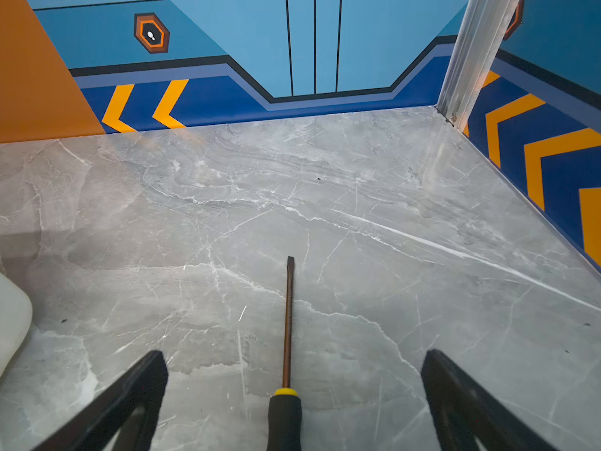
> Tell which is farther away: the spot at pixel (397, 77) or the spot at pixel (103, 269).
spot at pixel (397, 77)
> checking depth order, the spot at pixel (228, 412) or the spot at pixel (460, 261) nearer the camera?
spot at pixel (228, 412)
> What distance is there between the spot at pixel (228, 412) and the spot at pixel (397, 77) (cm)? Roughly is fine. Leave out the unit.
46
> Depth estimate for the spot at pixel (275, 293), please. (in cm) Roughly is fine. Leave out the unit.
20
> How far into the scene is the spot at pixel (68, 271), counting from the camera (cm)? Roughly is fine. Leave out the unit.
23
